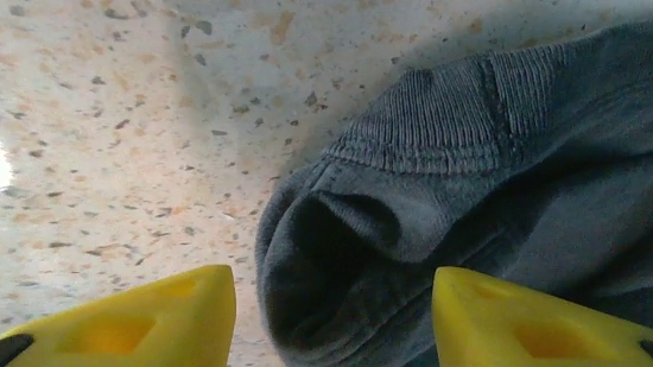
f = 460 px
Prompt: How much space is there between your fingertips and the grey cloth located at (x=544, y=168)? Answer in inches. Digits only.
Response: 2.3

